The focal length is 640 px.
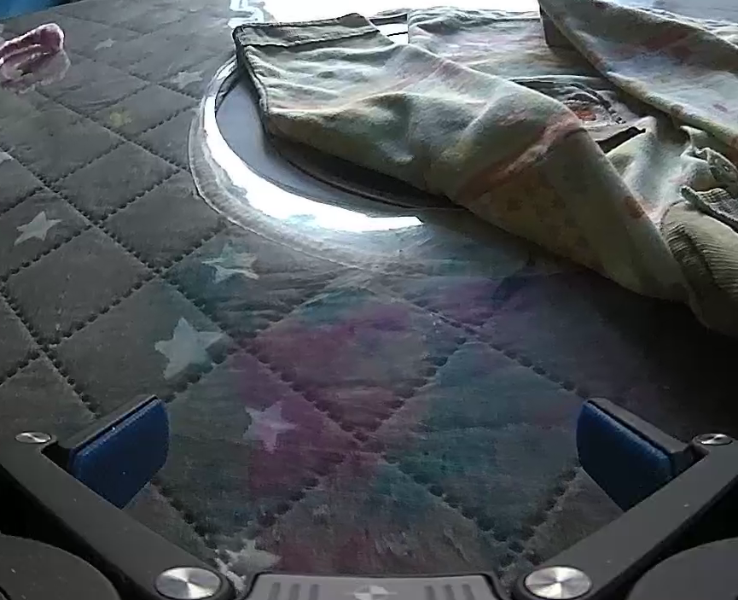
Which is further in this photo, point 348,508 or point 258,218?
point 258,218

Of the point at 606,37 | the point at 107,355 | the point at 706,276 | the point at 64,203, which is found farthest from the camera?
the point at 606,37

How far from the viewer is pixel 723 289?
0.574 feet

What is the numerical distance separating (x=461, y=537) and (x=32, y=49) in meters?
0.50

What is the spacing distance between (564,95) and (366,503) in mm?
263

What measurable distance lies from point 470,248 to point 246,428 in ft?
0.36

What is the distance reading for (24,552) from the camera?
0.207ft

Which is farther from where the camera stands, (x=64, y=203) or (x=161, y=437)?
(x=64, y=203)

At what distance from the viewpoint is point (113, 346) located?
0.690 ft

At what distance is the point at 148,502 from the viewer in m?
0.17

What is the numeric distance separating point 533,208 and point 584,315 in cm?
4.9

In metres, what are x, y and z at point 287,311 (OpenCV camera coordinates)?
(-0.028, 0.004, 0.221)

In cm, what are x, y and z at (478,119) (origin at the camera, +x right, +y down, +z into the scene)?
(4.7, -7.7, 26.4)

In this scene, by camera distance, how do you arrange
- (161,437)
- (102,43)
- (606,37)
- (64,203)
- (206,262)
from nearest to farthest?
1. (161,437)
2. (206,262)
3. (64,203)
4. (606,37)
5. (102,43)

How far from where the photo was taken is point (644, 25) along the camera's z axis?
0.36 m

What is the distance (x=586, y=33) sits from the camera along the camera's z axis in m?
0.37

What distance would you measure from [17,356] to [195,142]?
15.5 cm

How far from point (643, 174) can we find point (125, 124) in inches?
10.92

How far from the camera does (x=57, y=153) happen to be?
12.58 inches

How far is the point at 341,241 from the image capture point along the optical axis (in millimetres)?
249

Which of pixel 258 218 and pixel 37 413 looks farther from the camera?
pixel 258 218

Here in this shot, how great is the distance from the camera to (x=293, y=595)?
6.3 cm

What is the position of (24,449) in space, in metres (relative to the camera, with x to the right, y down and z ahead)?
(-0.056, 0.025, 0.091)
